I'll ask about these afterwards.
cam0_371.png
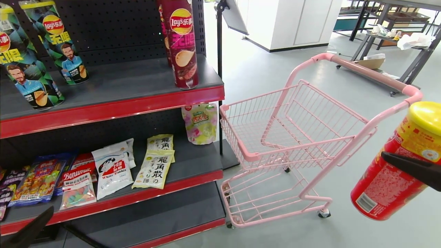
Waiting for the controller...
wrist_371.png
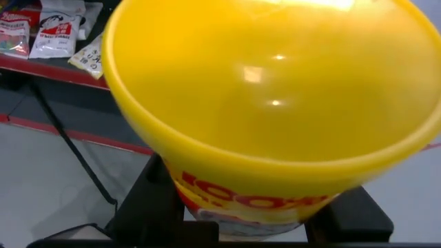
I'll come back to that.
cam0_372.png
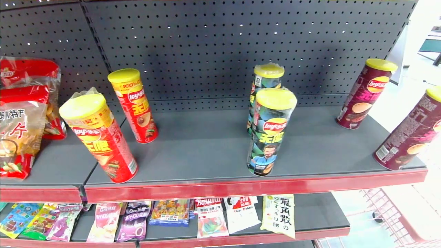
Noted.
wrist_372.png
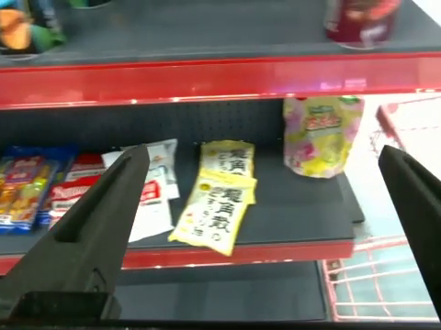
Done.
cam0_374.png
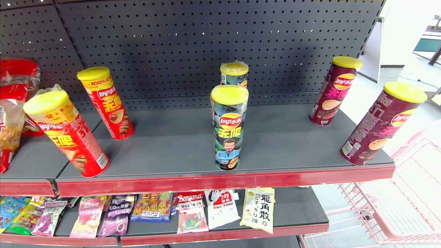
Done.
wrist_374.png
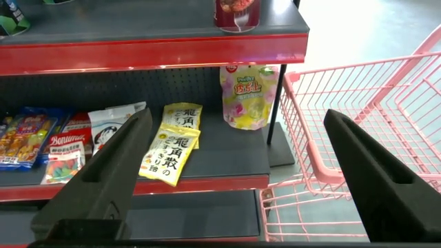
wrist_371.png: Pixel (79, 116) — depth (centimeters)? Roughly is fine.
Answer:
106 centimeters.
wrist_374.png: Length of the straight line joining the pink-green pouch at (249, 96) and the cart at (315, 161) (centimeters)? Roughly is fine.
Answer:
32 centimeters.
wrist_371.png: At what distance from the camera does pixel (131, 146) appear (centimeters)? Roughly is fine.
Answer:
102 centimeters.
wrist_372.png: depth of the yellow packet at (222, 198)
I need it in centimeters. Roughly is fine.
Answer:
66 centimeters.
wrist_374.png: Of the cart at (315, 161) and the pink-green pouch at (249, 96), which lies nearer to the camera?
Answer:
The cart.
